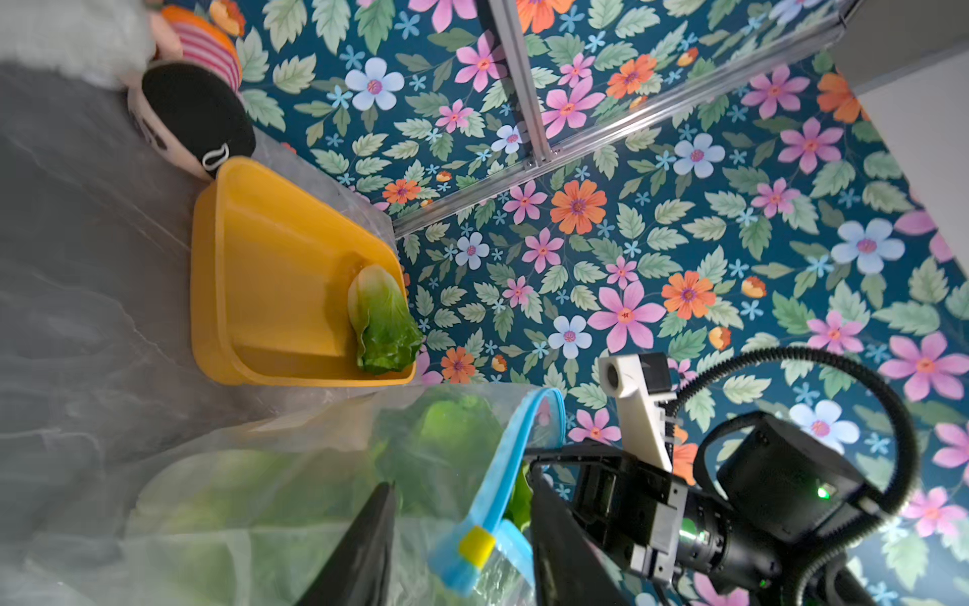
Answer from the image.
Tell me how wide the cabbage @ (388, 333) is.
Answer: I'd say 0.093 m.
